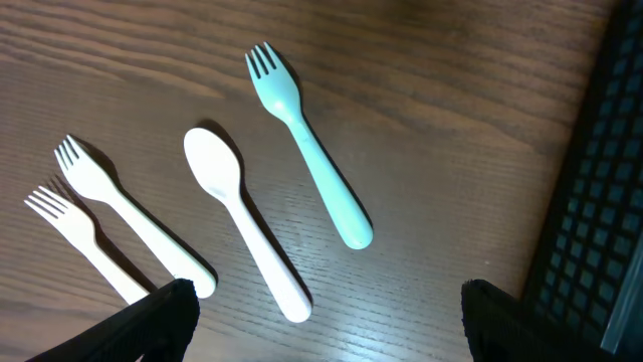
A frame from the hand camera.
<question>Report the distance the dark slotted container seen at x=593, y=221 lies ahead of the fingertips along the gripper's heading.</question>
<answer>I'd say 3.6 inches.</answer>
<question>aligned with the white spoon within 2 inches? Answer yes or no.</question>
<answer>no</answer>
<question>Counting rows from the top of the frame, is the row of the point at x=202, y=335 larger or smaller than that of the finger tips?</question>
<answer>The row number is larger for the point at x=202, y=335.</answer>
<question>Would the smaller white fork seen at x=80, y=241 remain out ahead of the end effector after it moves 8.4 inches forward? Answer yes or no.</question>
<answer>no</answer>
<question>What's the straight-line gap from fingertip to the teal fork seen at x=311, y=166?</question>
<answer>It measures 5.6 inches.</answer>
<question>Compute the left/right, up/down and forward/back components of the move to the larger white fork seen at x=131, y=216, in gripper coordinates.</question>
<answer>The TCP reaches the larger white fork seen at x=131, y=216 after a tool-frame translation of 5.7 inches to the left, 2.3 inches down and 5.4 inches forward.</answer>
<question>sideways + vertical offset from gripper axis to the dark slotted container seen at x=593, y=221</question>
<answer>You'd move 6.3 inches to the right and 1.3 inches down.</answer>
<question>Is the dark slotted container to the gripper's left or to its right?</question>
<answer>Confirmed: right.</answer>
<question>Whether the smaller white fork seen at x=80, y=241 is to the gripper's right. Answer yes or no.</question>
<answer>no</answer>
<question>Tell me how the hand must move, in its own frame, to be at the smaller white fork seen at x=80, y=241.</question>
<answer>Measured from the fingertips in the gripper's own frame, the smaller white fork seen at x=80, y=241 lies 7.3 inches to the left, 3.1 inches down and 5.2 inches forward.</answer>
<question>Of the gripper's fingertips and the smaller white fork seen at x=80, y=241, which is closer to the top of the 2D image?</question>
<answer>The smaller white fork seen at x=80, y=241 is closer to the top edge than the gripper's fingertips.</answer>
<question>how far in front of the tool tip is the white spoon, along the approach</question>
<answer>Approx. 5.0 inches.</answer>
